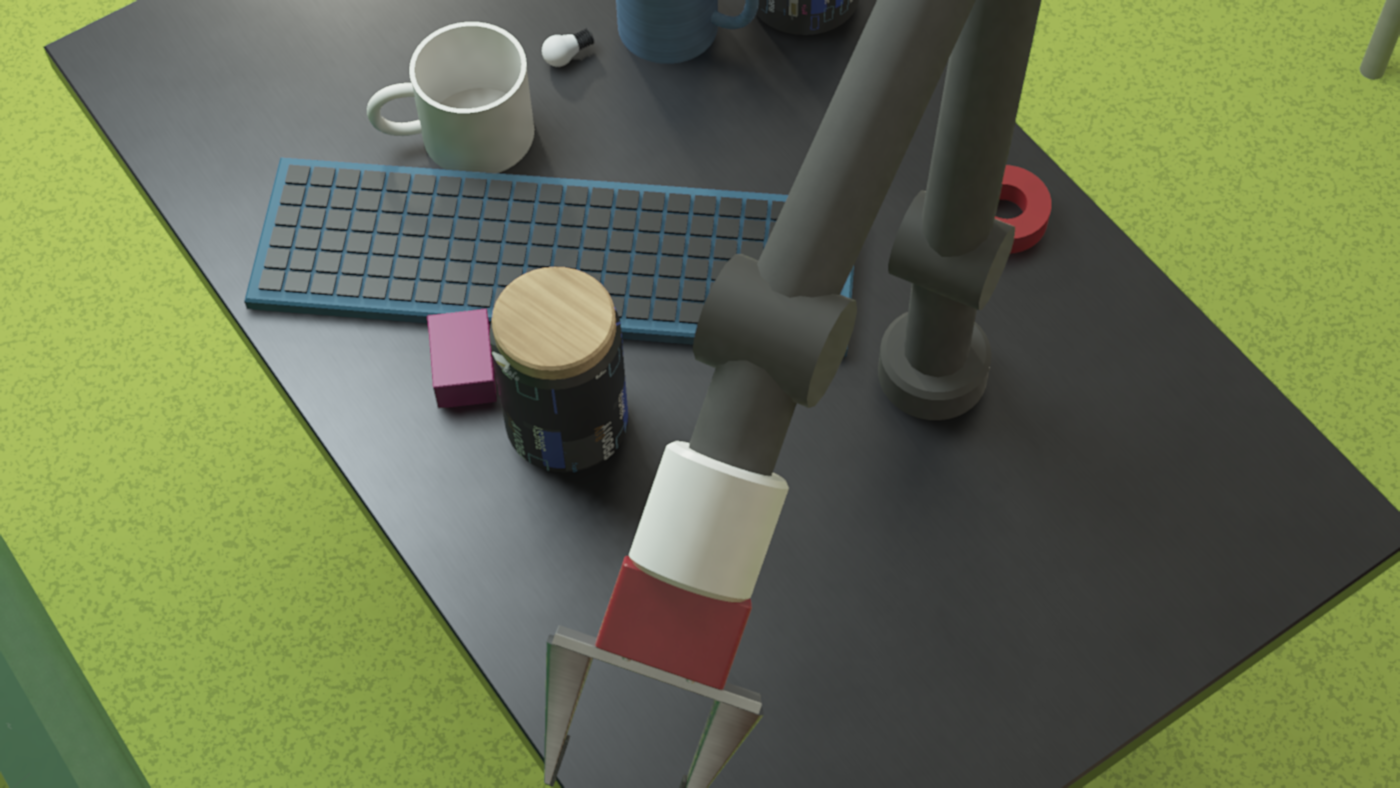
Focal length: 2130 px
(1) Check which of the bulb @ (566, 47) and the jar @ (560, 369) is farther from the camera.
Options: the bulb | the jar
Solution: the bulb
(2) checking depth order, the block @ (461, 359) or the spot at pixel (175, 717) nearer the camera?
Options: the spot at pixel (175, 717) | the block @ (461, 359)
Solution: the block @ (461, 359)
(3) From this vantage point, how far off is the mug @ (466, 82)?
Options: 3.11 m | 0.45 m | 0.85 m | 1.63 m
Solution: 1.63 m
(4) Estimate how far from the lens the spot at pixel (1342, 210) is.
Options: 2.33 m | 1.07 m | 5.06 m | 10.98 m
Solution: 2.33 m
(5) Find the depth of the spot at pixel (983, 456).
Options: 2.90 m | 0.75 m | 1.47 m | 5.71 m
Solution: 1.47 m
